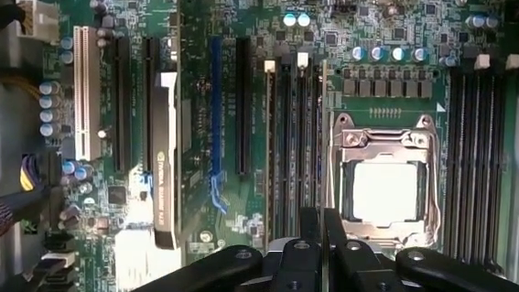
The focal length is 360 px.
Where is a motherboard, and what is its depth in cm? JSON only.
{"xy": [216, 106], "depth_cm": 23.8}
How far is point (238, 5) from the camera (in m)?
0.240
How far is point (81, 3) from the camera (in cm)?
23.7
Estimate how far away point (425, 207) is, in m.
0.244
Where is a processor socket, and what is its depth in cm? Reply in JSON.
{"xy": [383, 168], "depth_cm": 24.1}
